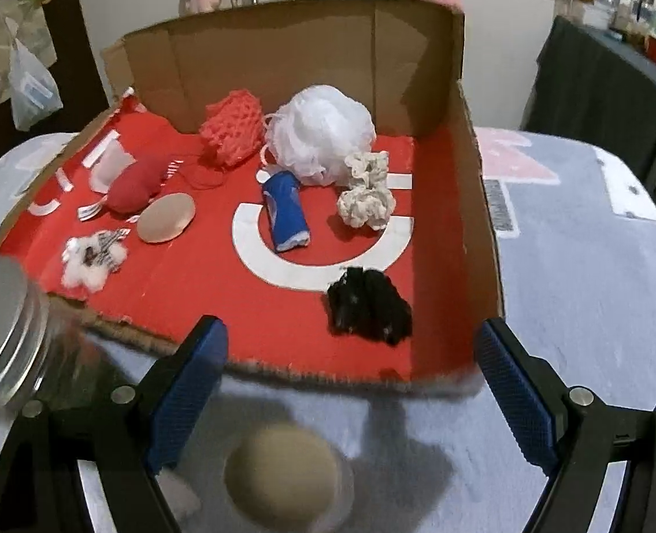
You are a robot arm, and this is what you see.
Operator: Measure pixel x=174, y=116 to pixel x=295, y=432, straight line. Give it in metres.
Robot: 0.382 m
Operator: Tell me the distance between the camera and pixel x=295, y=432. Give it in metres.
Robot: 0.103 m
Operator: Between pixel x=295, y=5 and pixel x=174, y=116, which is at greater depth?
Robot: pixel x=174, y=116
Operator: In this picture, how far from the camera is pixel x=367, y=417 in metres?
Robot: 0.174 m
Operator: Calculate the distance from pixel x=295, y=5 to pixel x=326, y=97. Give it in metres.
Robot: 0.099 m
Operator: what depth is pixel x=642, y=177 at
Give it in metres.
Robot: 0.488 m
